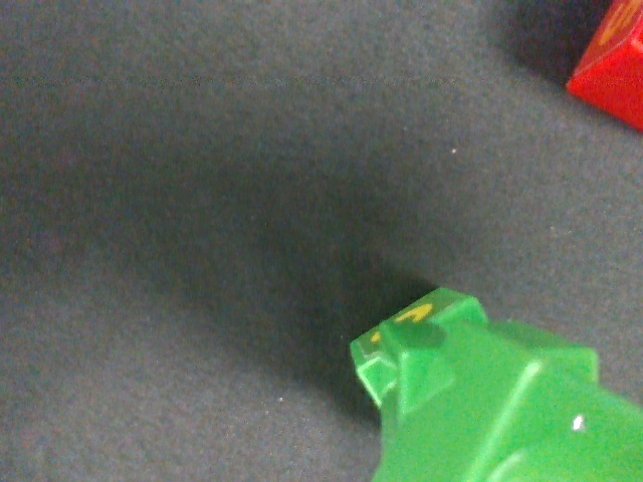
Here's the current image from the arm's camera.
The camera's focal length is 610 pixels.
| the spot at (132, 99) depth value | 17 cm. |
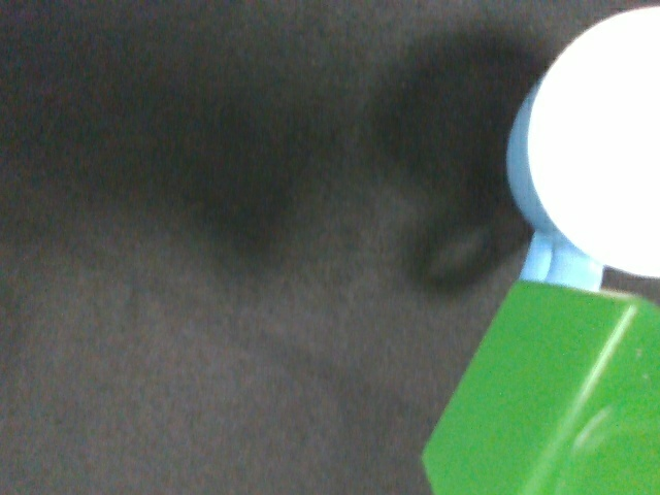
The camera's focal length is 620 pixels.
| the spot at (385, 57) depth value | 20 cm. |
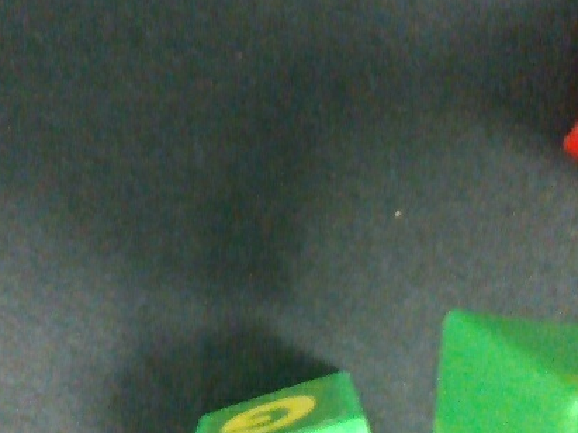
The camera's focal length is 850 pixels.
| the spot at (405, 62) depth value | 17 cm. |
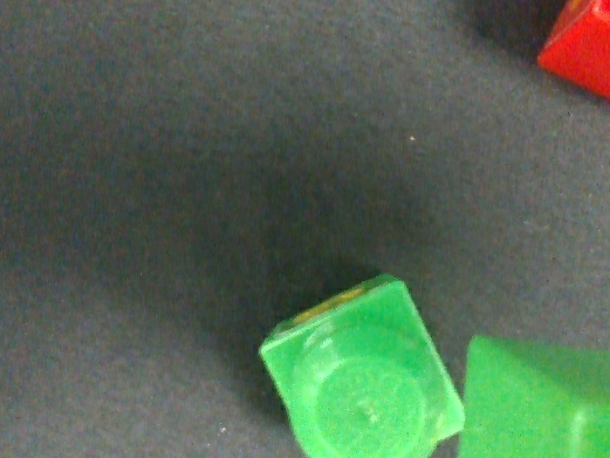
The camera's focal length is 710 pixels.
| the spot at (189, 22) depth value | 18 cm. |
